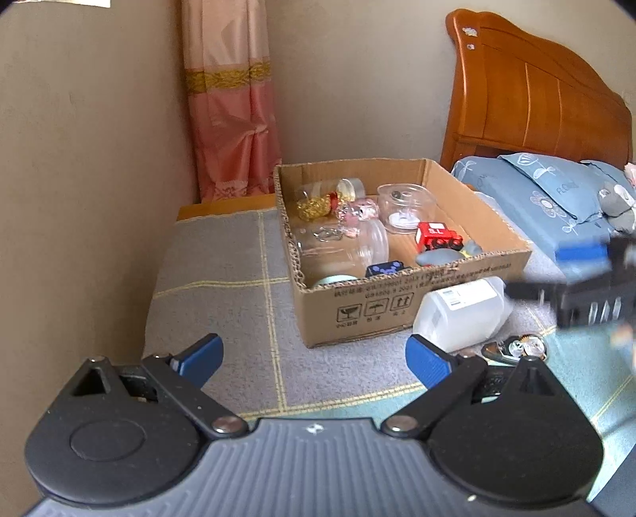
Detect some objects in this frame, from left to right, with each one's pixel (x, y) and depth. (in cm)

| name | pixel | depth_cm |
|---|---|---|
| pink curtain | [227, 62] | 54.4 |
| clear plastic jar | [314, 201] | 39.4 |
| clear plastic jar | [325, 251] | 34.1 |
| cardboard box | [360, 308] | 23.7 |
| clear plastic jar | [402, 206] | 36.4 |
| red toy truck | [429, 236] | 31.8 |
| gray toy | [439, 256] | 28.1 |
| white plastic container | [456, 317] | 21.7 |
| gray toy | [471, 248] | 28.3 |

